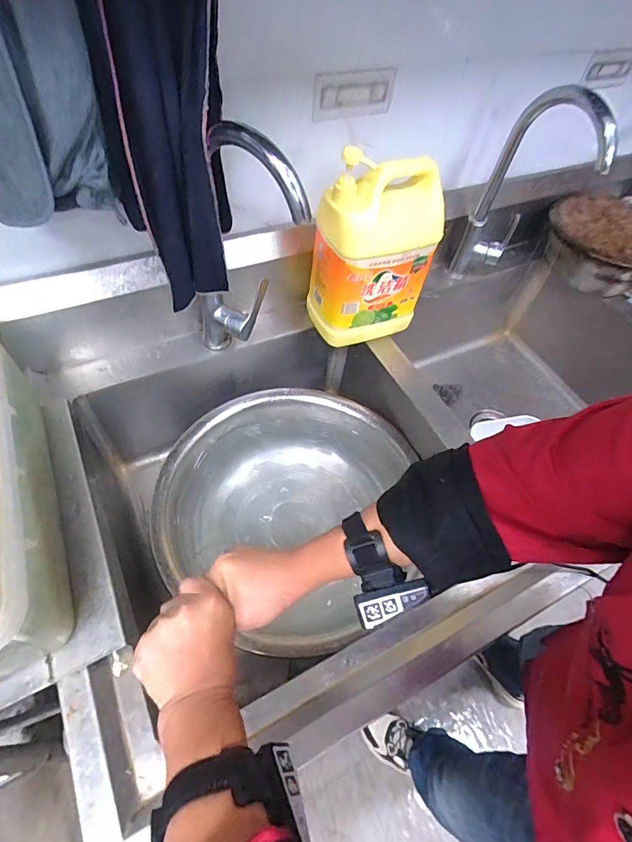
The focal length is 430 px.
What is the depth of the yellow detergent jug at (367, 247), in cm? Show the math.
Endpoints: (360, 149), (330, 346)
True span ≈ 33.4 cm
Apparent span = √((360 − 330)² + (346 − 149)²) = 199 px
Distance = focal length × true span / apparent span = 430 × 33.4 / 199 = 72.2 cm
